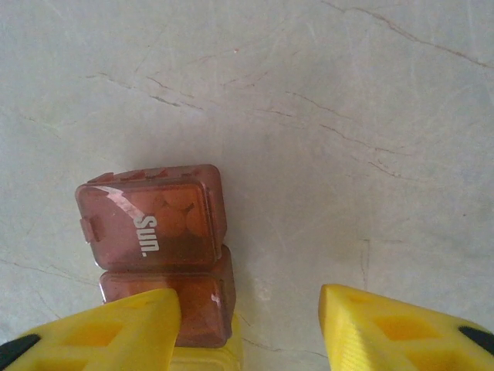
Q: Give the horizontal offset in the image from the fingertips to the pill organizer at (150, 224). Give it in inches. Answer in JSON. Positive means right.
A: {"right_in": -1.1}
Q: Estimate how far from the lens the pill organizer at (150, 224) is. Give it in inches. Answer in JSON.
A: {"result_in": 3.3}
